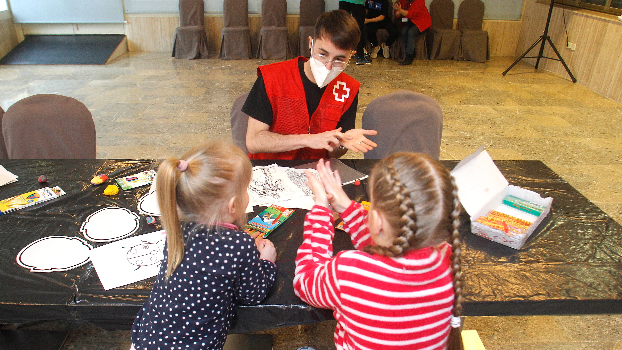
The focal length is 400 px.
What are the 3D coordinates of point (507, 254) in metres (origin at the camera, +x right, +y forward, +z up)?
(0.65, 1.33, -0.26)

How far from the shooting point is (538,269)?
1267 millimetres

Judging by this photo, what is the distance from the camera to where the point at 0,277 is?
1.21 m

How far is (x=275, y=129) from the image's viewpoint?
214cm

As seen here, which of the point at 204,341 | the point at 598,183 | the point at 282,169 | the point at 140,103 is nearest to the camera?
the point at 204,341

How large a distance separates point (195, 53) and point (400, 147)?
17.5 feet

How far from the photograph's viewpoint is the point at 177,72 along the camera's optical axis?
5926 mm

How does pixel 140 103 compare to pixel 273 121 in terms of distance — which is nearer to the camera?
pixel 273 121

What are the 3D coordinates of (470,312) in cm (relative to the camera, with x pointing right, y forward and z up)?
(47, 118, -40)

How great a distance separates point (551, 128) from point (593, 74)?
5.90ft

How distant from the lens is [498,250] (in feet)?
4.41

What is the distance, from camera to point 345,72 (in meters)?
6.26

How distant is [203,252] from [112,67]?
595cm

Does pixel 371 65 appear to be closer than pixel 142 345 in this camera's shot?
No

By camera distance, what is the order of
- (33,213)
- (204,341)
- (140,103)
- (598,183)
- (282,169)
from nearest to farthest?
(204,341), (33,213), (282,169), (598,183), (140,103)

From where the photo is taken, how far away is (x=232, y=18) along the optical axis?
654 cm

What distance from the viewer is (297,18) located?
6840 millimetres

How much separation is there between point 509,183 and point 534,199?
24cm

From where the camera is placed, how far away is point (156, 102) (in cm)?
481

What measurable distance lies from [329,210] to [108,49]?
258 inches

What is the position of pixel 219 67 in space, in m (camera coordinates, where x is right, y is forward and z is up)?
(-1.41, 6.20, 1.64)

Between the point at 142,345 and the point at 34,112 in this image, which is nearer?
the point at 142,345

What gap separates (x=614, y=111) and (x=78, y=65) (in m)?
7.27
